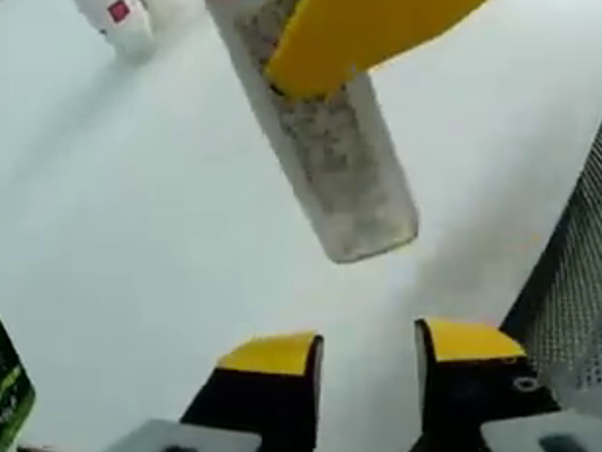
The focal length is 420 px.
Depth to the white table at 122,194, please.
about 24.4 cm
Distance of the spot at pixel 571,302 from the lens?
about 14.2 cm
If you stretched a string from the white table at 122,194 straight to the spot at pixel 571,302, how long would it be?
about 24.9 cm
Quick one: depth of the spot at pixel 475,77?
about 19.8 cm
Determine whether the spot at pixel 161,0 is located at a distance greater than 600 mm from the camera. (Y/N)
N
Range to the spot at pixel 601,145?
about 16.2 cm
